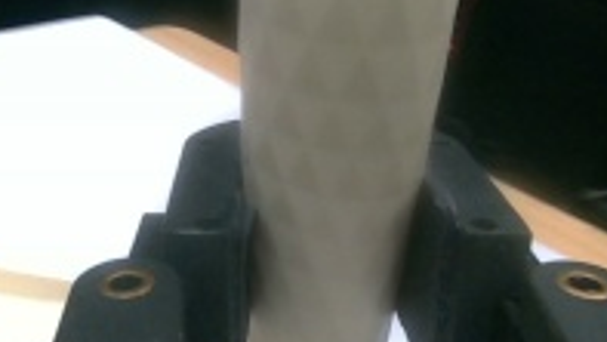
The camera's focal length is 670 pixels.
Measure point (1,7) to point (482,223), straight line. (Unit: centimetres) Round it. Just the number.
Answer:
141
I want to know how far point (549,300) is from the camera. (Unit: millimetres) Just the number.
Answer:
70
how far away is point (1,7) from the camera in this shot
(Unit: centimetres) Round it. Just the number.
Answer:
130
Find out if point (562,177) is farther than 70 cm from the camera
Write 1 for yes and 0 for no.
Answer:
1
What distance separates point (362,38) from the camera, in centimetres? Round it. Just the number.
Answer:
7
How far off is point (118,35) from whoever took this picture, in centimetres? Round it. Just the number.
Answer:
59
